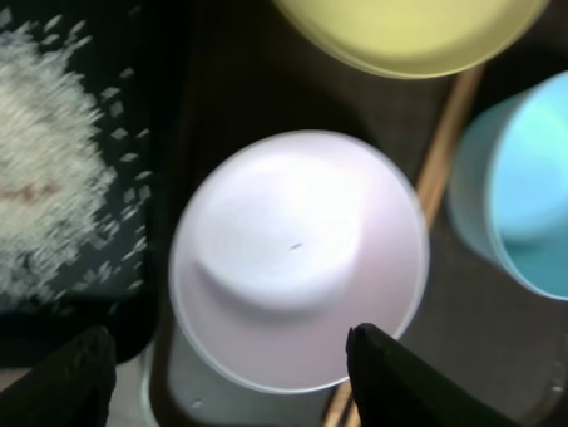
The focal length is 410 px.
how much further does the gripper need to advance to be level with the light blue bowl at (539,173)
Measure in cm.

About 16.5 centimetres

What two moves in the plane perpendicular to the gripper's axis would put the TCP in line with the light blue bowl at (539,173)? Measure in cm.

Right 19.6 centimetres, then down 2.3 centimetres

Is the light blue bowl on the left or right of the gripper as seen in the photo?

Right

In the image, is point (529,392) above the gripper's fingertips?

No

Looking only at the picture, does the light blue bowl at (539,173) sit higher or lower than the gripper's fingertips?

Higher

